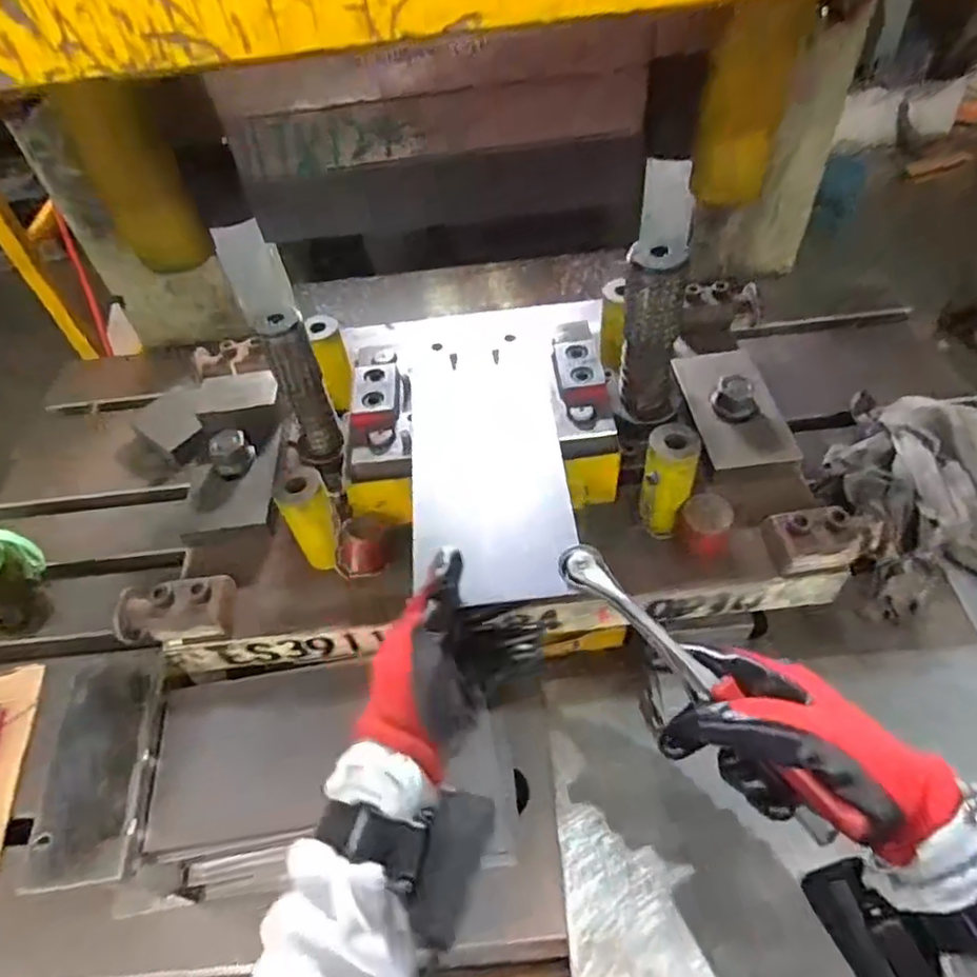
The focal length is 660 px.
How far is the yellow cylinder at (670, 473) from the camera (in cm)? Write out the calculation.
Endpoints: (679, 423), (656, 537)
Real span ≈ 9.6 cm
Span in pixels = √((679 − 656)² + (537 − 423)²) = 116 px
Distance = focal length × real span ÷ span in pixels = 660 × 9.6 ÷ 116 = 54.6 cm
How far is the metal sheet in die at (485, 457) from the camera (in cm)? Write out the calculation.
Endpoints: (483, 341), (481, 605)
Real span ≈ 21.2 cm
Span in pixels = √((483 − 481)² + (605 − 341)²) = 264 px
Distance = focal length × real span ÷ span in pixels = 660 × 21.2 ÷ 264 = 53.0 cm
